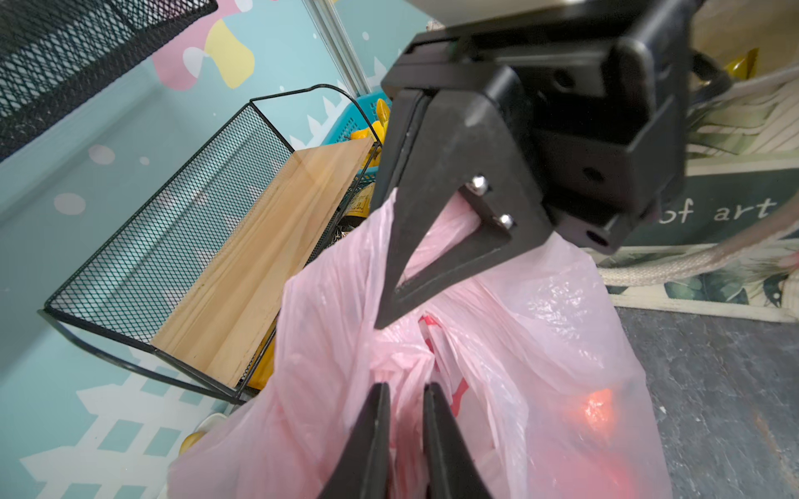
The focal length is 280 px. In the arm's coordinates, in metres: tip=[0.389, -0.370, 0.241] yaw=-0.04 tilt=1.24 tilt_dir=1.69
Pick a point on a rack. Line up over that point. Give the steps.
Rack: at (117, 298)
Spot straight below the gripper: (457, 439)
Offset right in the picture: about -0.384 m
Offset up in the picture: about 0.153 m
Picture right, in the arm's axes = (cos(yaw), sin(yaw)) = (cos(-0.04), sin(-0.04)) = (0.999, -0.040)
Picture up, in the arm's axes = (-sin(yaw), cos(yaw)) = (0.040, 0.999)
Move = offset right * picture right + offset up * picture up = -0.384 * (0.999, -0.040) + 0.153 * (0.040, 0.999) = (-0.377, 0.168) m
New position = tip + move = (0.389, -0.370) + (-0.377, 0.168) = (0.012, -0.202) m
Distance to move = sqrt((-0.377)^2 + 0.168^2) = 0.413 m
Already lined up (within 0.02 m)? 0.413 >= 0.02, so no
